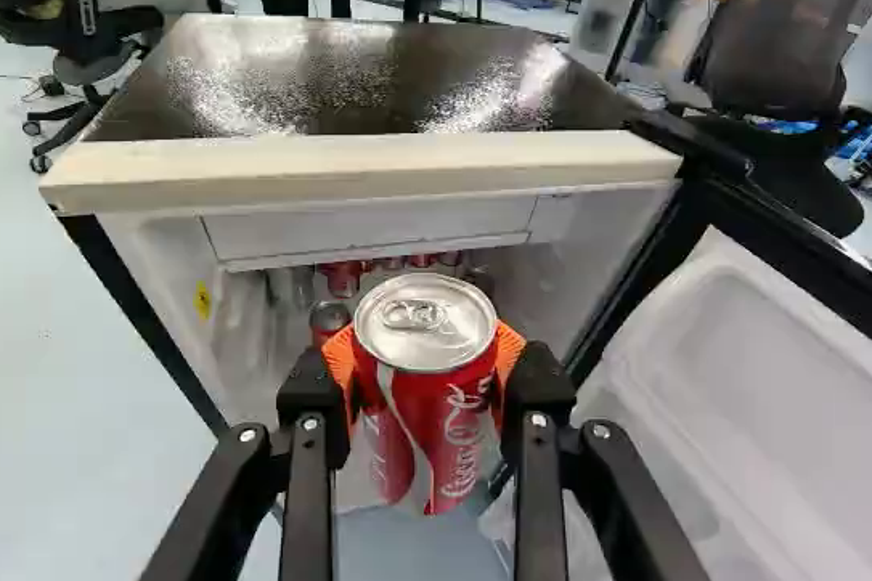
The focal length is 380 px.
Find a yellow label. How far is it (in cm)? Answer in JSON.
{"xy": [203, 297], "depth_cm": 34.8}
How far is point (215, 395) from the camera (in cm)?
38.3
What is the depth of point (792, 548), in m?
0.26
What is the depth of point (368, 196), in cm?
25.8
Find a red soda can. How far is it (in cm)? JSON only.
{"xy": [326, 316], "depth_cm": 52.1}
